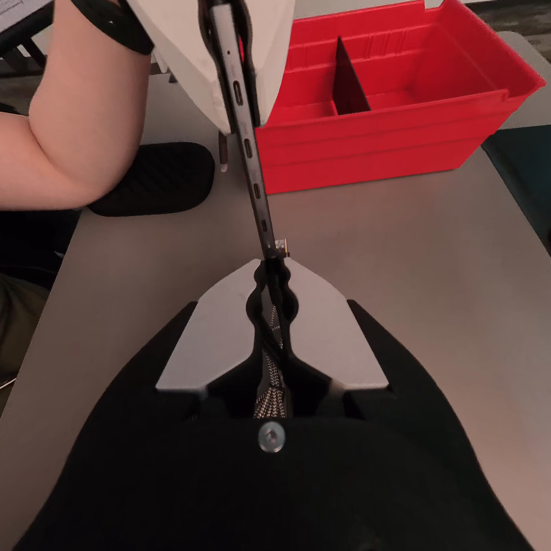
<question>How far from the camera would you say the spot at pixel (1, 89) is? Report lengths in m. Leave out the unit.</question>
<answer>1.923</answer>
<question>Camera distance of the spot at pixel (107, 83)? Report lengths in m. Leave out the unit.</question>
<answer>0.217</answer>
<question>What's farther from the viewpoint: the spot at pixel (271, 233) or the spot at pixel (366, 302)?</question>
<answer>spot at pixel (366, 302)</answer>
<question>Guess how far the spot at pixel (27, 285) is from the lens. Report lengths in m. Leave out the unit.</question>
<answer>0.361</answer>
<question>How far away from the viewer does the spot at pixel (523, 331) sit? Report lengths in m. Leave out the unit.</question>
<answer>0.224</answer>
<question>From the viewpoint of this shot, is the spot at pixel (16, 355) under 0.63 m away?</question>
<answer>yes</answer>
